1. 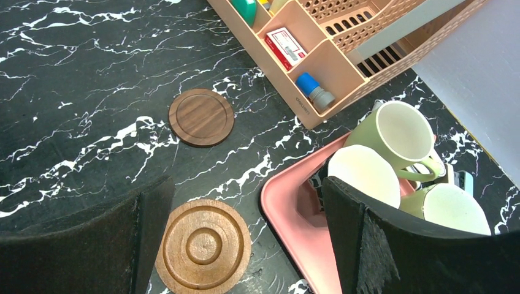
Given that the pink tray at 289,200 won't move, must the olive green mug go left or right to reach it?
Left.
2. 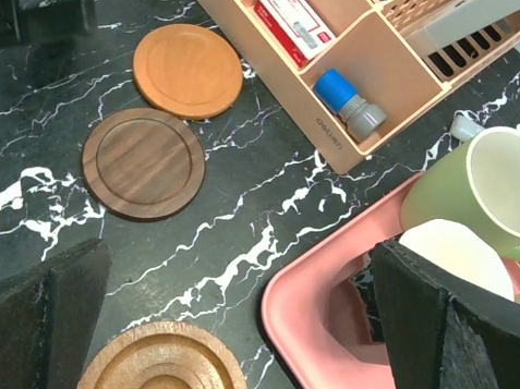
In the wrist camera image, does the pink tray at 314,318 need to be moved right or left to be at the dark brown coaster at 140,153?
Left.
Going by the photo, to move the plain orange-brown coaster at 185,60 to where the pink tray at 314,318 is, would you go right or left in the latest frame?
Right.
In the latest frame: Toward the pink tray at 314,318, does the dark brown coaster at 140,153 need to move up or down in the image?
Down.
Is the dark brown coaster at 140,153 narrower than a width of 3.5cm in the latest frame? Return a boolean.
False
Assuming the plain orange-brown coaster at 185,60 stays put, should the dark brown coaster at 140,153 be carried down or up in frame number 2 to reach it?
Up.
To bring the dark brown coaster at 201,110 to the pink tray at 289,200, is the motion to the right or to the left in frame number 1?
Right.
